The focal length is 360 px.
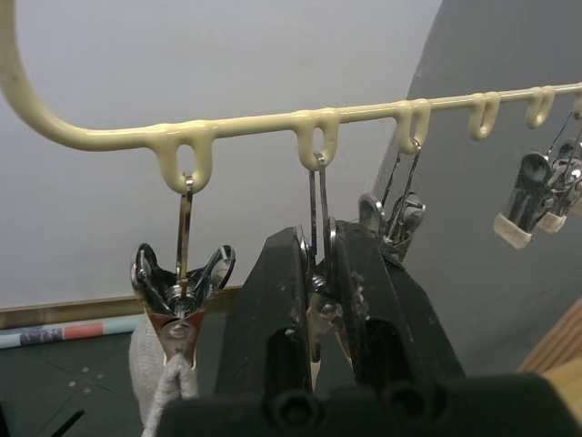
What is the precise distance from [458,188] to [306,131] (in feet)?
2.648

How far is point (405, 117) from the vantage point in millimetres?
119

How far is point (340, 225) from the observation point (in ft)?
0.313

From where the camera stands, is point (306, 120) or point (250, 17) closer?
point (306, 120)

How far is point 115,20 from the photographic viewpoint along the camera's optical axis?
637 mm

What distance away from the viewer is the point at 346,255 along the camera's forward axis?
8.0 centimetres

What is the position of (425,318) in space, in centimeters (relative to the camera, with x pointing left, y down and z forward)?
(-2.4, 1.9, 6.6)

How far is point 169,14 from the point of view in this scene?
659 mm

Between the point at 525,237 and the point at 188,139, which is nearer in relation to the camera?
the point at 188,139

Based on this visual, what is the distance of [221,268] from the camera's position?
0.128m

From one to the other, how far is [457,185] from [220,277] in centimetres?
80.3

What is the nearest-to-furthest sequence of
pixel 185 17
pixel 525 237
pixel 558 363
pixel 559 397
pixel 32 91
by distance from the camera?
1. pixel 559 397
2. pixel 32 91
3. pixel 525 237
4. pixel 558 363
5. pixel 185 17

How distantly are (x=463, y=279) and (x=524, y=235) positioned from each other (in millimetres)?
733

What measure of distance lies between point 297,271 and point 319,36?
80.1 cm

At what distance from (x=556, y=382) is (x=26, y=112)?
1.589ft

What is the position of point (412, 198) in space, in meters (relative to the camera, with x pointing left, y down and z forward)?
(-0.050, -0.007, 0.150)

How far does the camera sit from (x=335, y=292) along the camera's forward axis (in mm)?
100

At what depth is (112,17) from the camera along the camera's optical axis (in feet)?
2.078

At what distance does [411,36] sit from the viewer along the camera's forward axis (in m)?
0.845

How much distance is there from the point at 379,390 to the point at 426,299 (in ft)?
0.062

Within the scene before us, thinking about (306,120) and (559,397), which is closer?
(559,397)

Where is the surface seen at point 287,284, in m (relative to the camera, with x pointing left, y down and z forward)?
(0.001, 0.014, 0.074)

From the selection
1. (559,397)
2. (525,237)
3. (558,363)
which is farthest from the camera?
(558,363)
